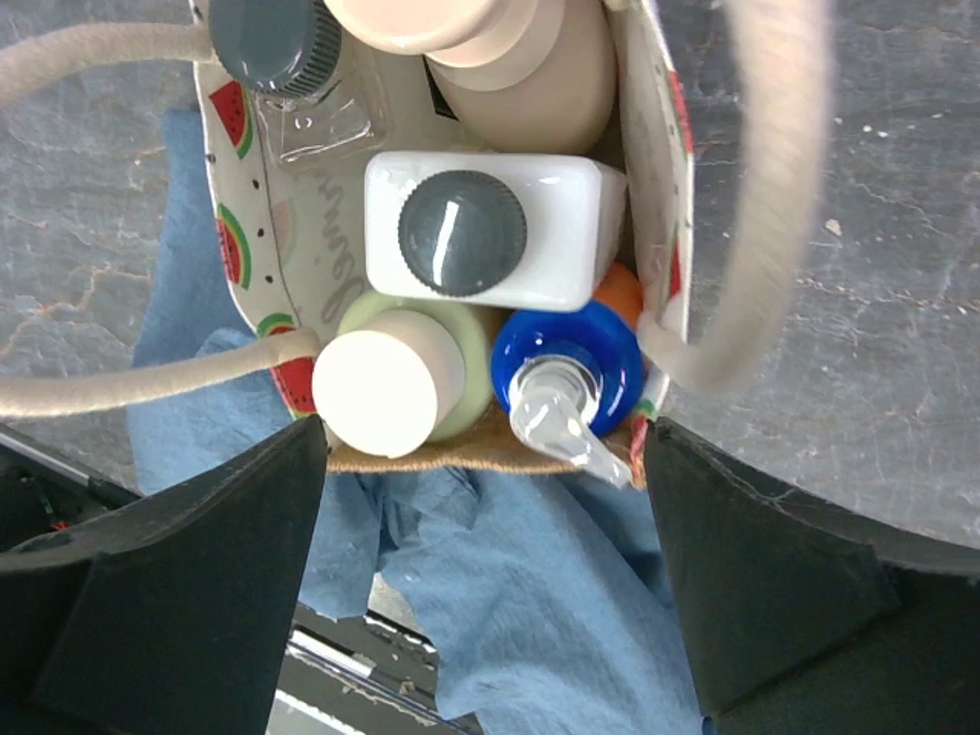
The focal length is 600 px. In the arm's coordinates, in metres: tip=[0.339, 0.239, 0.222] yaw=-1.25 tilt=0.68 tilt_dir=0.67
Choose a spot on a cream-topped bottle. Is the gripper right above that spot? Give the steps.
Cream-topped bottle: pixel (403, 383)
Where the gripper would land: (508, 404)
Offset right in the picture ≈ -0.042 m
Offset up in the picture ≈ -0.003 m
Picture right, in the arm's axes = (cos(yaw), sin(yaw)) = (cos(-1.25), sin(-1.25)) = (0.315, -0.949)
Picture up, in the arm's axes = (-sin(yaw), cos(yaw)) = (0.949, 0.315)
Move = offset right * picture right + offset up * picture up = -0.042 * (0.315, -0.949) + (-0.003) * (0.949, 0.315) = (-0.016, 0.039) m
Goal = tip + move = (0.339, 0.239) + (-0.016, 0.039) = (0.323, 0.278) m
Length of the move = sqrt((-0.016)^2 + 0.039^2) = 0.042 m
Lined up (within 0.02 m)? 0.042 >= 0.02, so no
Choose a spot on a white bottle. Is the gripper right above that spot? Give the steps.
White bottle: pixel (512, 230)
Where the gripper would land: (508, 404)
Offset right in the picture ≈ 0.001 m
Offset up in the picture ≈ 0.049 m
Picture right, in the arm's axes = (cos(yaw), sin(yaw)) = (cos(-1.25), sin(-1.25)) = (0.315, -0.949)
Picture up, in the arm's axes = (-sin(yaw), cos(yaw)) = (0.949, 0.315)
Move = offset right * picture right + offset up * picture up = 0.001 * (0.315, -0.949) + 0.049 * (0.949, 0.315) = (0.047, 0.014) m
Goal = tip + move = (0.339, 0.239) + (0.047, 0.014) = (0.386, 0.253) m
Length of the move = sqrt(0.047^2 + 0.014^2) = 0.049 m
Lined up (within 0.02 m)? 0.049 >= 0.02, so no
